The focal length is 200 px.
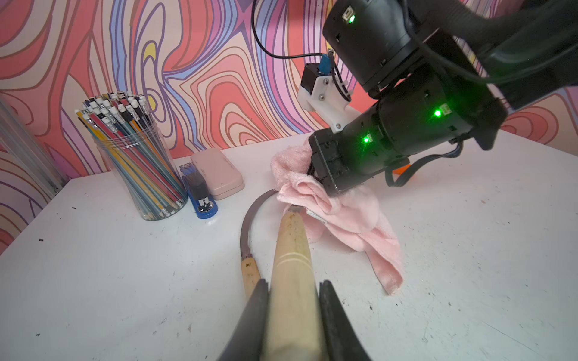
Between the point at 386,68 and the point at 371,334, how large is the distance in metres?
0.246

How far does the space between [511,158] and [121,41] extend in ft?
2.905

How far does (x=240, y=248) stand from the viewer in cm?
29.4

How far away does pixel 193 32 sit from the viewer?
1.496 feet

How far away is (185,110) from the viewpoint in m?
0.524

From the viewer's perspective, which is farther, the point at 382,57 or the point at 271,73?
the point at 271,73

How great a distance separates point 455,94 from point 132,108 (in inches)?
14.15

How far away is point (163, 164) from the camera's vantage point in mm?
341

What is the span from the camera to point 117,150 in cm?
28.7

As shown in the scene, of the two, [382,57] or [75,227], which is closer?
[382,57]

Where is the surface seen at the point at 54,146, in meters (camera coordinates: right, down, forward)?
(-0.558, -0.068, 0.477)

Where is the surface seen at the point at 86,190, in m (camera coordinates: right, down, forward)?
(-0.450, 0.027, 0.445)

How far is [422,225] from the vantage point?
0.324 m

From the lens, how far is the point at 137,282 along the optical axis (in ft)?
0.906

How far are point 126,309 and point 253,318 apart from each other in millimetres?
285

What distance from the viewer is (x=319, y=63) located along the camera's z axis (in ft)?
0.791

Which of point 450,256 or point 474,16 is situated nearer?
point 474,16

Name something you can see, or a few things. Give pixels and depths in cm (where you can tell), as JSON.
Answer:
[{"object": "pale-handled sickle", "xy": [292, 247]}, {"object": "pink case", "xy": [217, 171], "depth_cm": 41.6}, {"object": "rag", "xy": [344, 216], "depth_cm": 24.8}]
